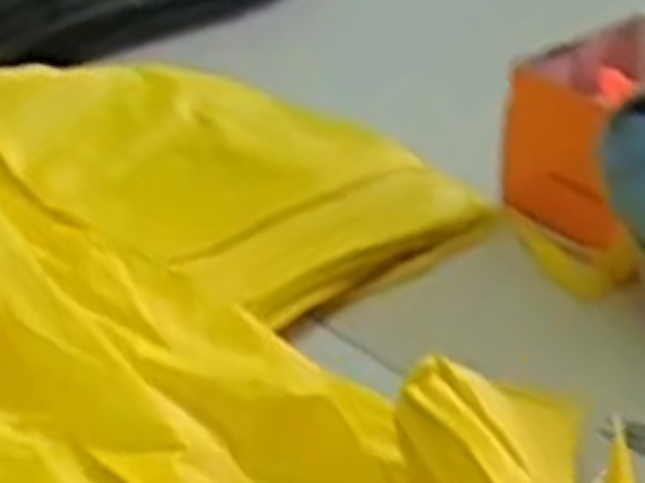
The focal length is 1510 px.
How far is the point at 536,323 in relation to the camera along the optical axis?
1.07m

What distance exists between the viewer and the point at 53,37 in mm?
1392

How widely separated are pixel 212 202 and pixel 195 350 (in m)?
0.21

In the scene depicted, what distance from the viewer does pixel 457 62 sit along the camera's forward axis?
181.4cm

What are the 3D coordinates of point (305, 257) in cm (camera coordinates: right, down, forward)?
(-1.2, 1.1, 107.7)

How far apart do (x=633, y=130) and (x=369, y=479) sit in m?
0.32

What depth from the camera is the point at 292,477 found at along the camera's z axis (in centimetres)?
84.7

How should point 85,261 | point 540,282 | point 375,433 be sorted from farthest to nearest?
1. point 540,282
2. point 85,261
3. point 375,433

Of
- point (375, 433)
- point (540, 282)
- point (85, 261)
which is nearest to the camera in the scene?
point (375, 433)

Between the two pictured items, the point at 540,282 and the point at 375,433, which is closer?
the point at 375,433

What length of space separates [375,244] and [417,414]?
0.28m

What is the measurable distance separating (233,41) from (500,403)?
770 millimetres

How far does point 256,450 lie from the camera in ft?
2.82

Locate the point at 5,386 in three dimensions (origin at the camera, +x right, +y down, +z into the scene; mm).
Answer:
(-174, 80, 839)

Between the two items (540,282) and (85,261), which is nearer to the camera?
(85,261)

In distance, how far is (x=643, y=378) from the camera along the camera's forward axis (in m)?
1.05

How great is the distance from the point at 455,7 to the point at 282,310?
86.1 centimetres

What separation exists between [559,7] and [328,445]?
1118mm

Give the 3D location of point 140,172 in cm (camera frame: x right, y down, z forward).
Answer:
(-13.6, -5.1, 115.0)

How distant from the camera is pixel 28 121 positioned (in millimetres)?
1197

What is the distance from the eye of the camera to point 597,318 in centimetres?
106.7

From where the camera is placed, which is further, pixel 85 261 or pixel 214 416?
pixel 85 261

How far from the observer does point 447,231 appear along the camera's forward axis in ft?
3.63
